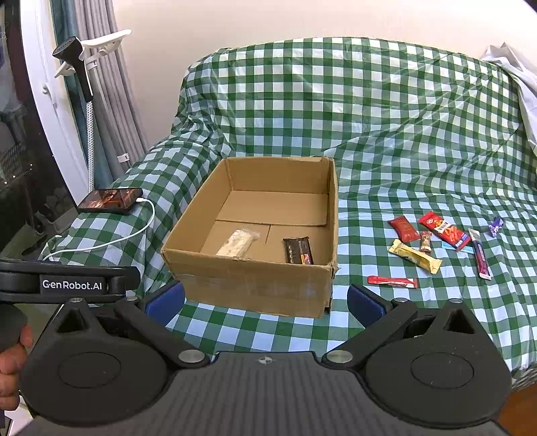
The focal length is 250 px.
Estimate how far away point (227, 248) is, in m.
0.474
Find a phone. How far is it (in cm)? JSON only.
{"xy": [111, 200], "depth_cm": 45.0}
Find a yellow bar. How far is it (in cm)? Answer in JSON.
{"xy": [415, 256], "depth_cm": 44.3}
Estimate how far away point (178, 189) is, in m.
0.581
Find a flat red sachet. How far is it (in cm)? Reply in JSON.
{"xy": [393, 282], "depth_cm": 42.5}
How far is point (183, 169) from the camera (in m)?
0.620
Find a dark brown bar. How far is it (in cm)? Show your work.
Position in the image: (298, 251)
Endpoints: (285, 254), (310, 249)
Size in the image = sqrt((310 - 285)^2 + (254 - 249)^2) = 25 px
Physical size: about 4.7 cm
Distance = focal length * physical size / size in the image = 250 * 4.7 / 25 = 47.0 cm
